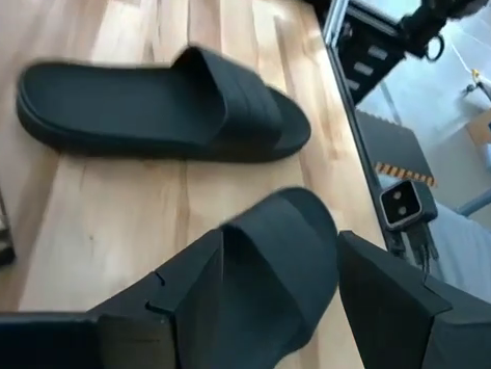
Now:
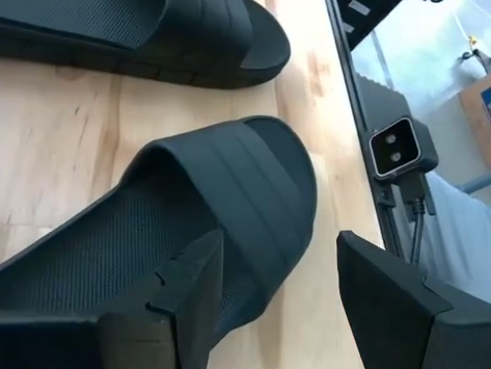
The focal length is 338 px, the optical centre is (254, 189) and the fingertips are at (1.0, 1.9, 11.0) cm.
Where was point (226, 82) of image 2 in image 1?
[264, 159]
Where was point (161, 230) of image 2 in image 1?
[231, 281]
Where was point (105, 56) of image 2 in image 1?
[181, 151]
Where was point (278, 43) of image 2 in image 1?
[302, 126]
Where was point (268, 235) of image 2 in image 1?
[306, 280]
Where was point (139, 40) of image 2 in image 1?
[204, 137]
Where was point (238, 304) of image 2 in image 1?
[286, 338]
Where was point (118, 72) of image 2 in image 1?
[185, 157]
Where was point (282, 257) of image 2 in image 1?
[319, 298]
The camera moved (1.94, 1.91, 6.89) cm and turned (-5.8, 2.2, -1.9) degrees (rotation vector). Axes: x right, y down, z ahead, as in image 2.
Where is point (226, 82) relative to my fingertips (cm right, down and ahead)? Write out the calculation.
In image 1: (264, 159)
Lens distortion: small
Corrected for the turn = (264, 159) rotated by (5.8, -2.2, 1.9) degrees = (253, 124)
Parallax in y = 124 - 82 = 42 px
Pixels from centre = 124 - 189 = -65 px
Depth = (focal length * move down - pixels from centre * move ahead) / parallax = (338 * 1.91 - (-65) * 6.89) / 42 = (645.58 - (-447.85)) / 42 = 1093.43 / 42 = 26.0 cm
Right of the camera = (x - centre x) * depth / focal length = (226 - 254) * 26.0 / 338 = -2.2 cm
Down from the camera = (y - centre y) * depth / focal length = (82 - 189) * 26.0 / 338 = -8.2 cm
From the fingertips = (right, down, depth) - fingertips = (-2.2, -8.2, 26.0) - (1.0, 1.9, 11.0) = (-3.2, -10.1, 15.0) cm
Is that point where the fingertips would close? no
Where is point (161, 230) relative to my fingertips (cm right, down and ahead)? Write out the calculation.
In image 1: (231, 281)
Lens distortion: small
Corrected for the turn = (231, 281) rotated by (5.8, -2.2, 1.9) degrees = (216, 244)
Parallax in x = 216 - 161 = 55 px
Pixels from centre = 216 - 254 = -38 px
Depth = (focal length * move right - pixels from centre * move ahead) / parallax = (338 * 1.94 - (-38) * 6.89) / 55 = (655.72 - (-261.82)) / 55 = 917.54 / 55 = 16.7 cm
Right of the camera = (x - centre x) * depth / focal length = (161 - 254) * 16.7 / 338 = -4.6 cm
Down from the camera = (y - centre y) * depth / focal length = (230 - 189) * 16.7 / 338 = 2.0 cm
From the fingertips = (right, down, depth) - fingertips = (-4.6, 2.0, 16.7) - (1.0, 1.9, 11.0) = (-5.6, 0.1, 5.7) cm
Is that point where the fingertips would close? no
